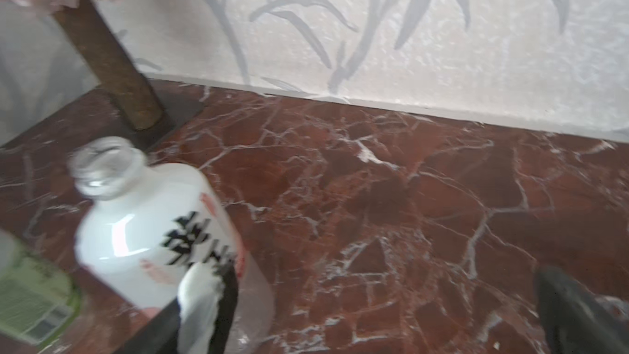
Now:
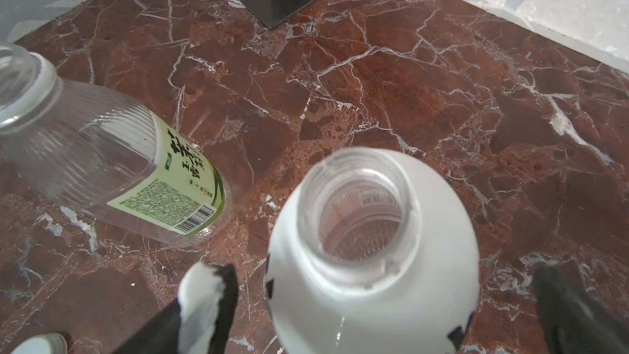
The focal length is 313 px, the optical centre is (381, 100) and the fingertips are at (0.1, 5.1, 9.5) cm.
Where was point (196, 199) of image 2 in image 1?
[49, 298]
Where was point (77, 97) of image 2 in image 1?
out of view
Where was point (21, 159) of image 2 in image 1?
out of view
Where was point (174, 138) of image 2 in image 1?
[26, 249]
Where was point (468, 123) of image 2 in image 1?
[301, 176]
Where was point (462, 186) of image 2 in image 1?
[299, 220]
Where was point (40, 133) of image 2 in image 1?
out of view
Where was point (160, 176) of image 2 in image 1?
[8, 274]
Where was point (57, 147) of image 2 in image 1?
out of view
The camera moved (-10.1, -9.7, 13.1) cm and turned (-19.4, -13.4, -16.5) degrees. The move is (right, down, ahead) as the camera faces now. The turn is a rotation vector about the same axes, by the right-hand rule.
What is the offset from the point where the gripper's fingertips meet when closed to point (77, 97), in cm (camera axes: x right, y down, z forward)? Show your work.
Same point in image 1: out of view, so can't triangulate
Depth ≈ 16.8 cm
Right of the camera = (x - centre x) × depth / focal length = (77 - 381) × 16.8 / 313 = -16.3 cm
Down from the camera = (y - centre y) × depth / focal length = (97 - 100) × 16.8 / 313 = -0.2 cm
From the fingertips = (right, down, depth) - fingertips = (-16.3, -0.2, 16.8) - (0.1, 5.1, 9.5) = (-16.4, -5.3, 7.3) cm
Would the fingertips close on that exact spot? no
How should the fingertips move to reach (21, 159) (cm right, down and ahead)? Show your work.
Same point in image 1: out of view, so can't triangulate
Depth ≈ 16.0 cm
Right of the camera ≈ -18.5 cm
Down from the camera ≈ 2.8 cm
From the fingertips = (right, down, depth) - fingertips = (-18.5, 2.8, 16.0) - (0.1, 5.1, 9.5) = (-18.6, -2.3, 6.5) cm
Would the fingertips close on that exact spot? no
